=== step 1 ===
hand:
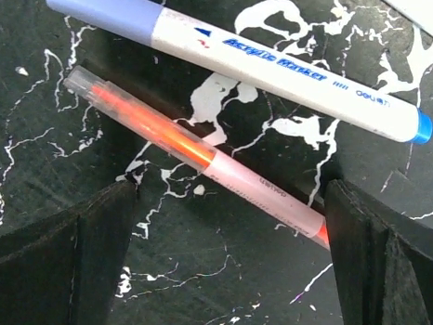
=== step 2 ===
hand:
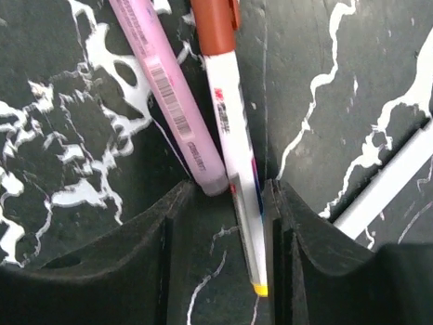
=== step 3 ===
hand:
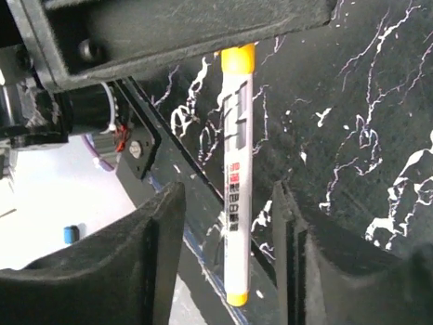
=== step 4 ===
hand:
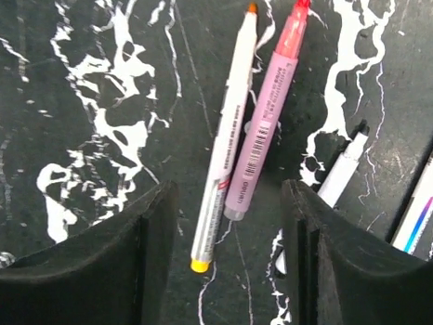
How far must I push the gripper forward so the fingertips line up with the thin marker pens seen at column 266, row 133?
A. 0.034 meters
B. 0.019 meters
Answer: A
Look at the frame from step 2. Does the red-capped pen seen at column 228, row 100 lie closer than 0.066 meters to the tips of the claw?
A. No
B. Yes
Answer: B
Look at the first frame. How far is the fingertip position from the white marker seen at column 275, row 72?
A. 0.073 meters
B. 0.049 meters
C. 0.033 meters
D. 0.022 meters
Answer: B
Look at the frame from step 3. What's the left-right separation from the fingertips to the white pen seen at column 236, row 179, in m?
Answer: Right 0.003 meters
